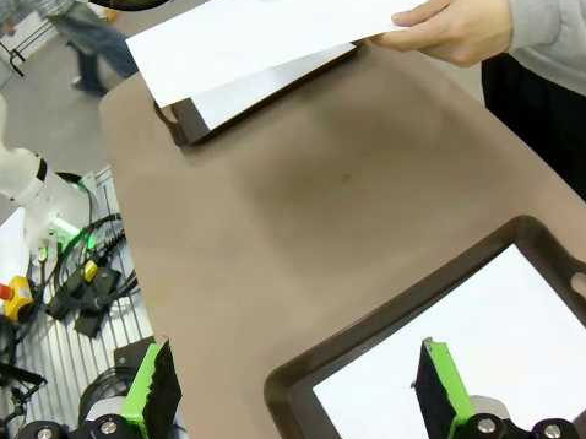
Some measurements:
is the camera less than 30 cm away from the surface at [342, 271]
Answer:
no
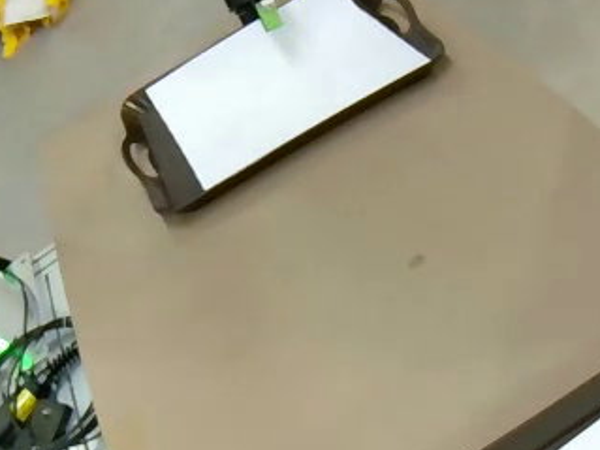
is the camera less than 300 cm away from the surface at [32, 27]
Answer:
no
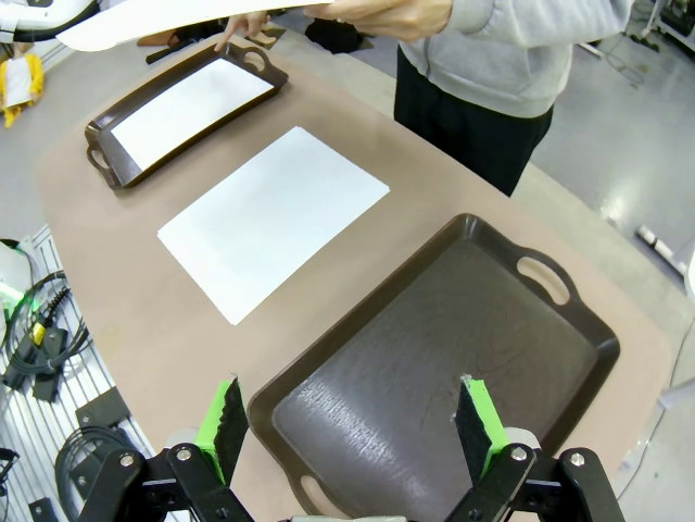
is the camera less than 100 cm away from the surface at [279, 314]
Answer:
yes
